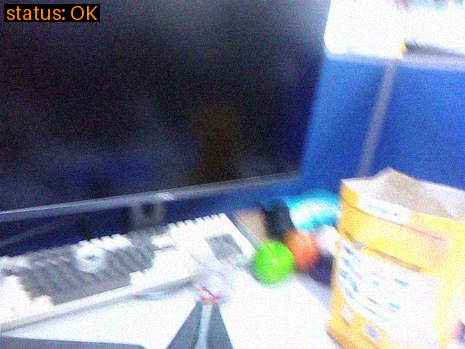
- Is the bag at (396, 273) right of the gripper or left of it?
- Right for the bag at (396, 273).
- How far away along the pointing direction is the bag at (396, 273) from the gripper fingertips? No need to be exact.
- Still 229 mm.
